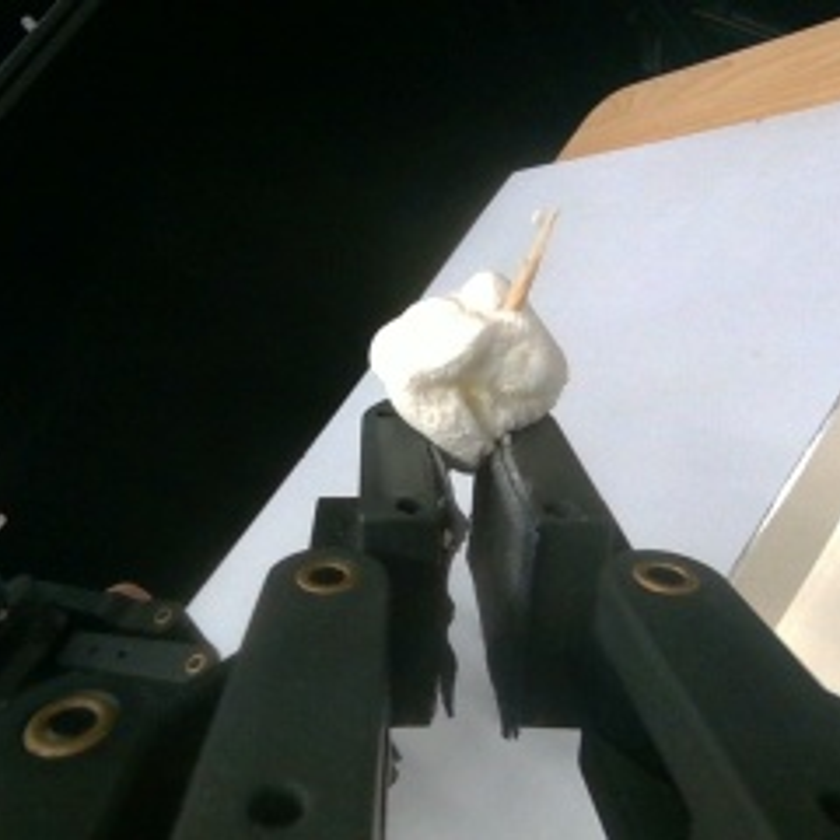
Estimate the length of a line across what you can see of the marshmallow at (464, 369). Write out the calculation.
Real size: about 2.1 cm
Endpoints: (404, 415), (533, 318)
Size in the image = sqrt((533 - 404)^2 + (415 - 318)^2) = 161 px
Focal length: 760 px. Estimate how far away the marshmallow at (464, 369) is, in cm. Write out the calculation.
Distance from the camera = focal length * real size / size in the image = 760 * 2.1 / 161 = 9.9 cm
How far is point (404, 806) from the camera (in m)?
0.27
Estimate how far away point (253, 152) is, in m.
1.06
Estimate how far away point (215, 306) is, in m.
1.07
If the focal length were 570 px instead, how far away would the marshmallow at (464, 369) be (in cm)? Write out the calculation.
Distance from the camera = focal length * real size / size in the image = 570 * 2.1 / 161 = 7.4 cm
